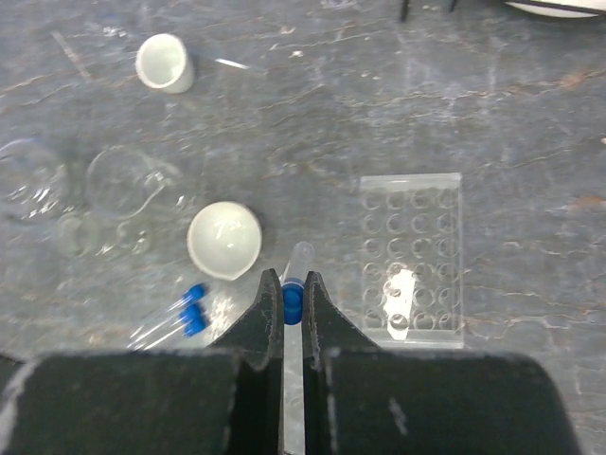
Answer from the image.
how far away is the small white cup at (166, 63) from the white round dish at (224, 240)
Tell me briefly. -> Best guess: 0.165 meters.
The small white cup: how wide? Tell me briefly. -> About 0.047 meters across.
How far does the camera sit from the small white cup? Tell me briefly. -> About 0.326 meters.
